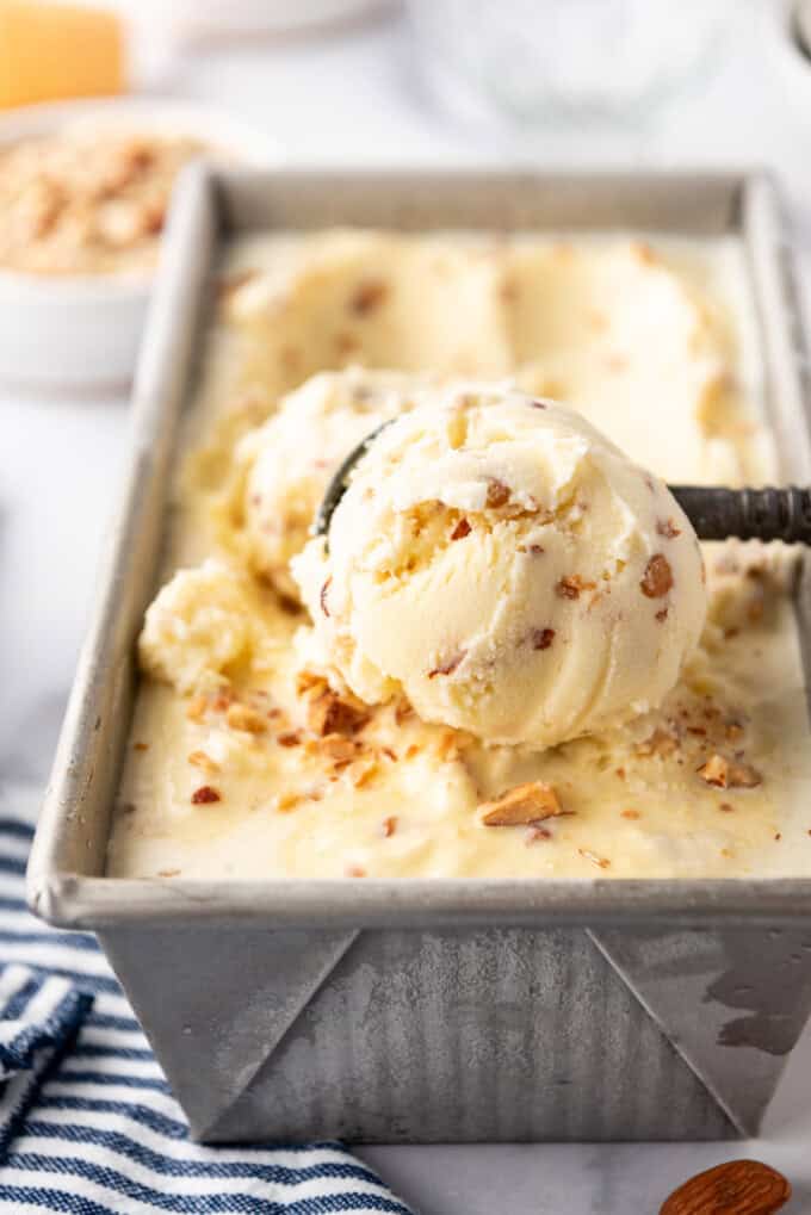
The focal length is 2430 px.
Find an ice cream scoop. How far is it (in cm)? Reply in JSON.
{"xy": [503, 571], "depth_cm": 35.0}
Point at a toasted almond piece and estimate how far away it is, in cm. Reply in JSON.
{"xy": [521, 806], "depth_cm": 35.2}
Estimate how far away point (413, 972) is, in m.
0.339
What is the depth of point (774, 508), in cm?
38.4
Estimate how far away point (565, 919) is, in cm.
32.4
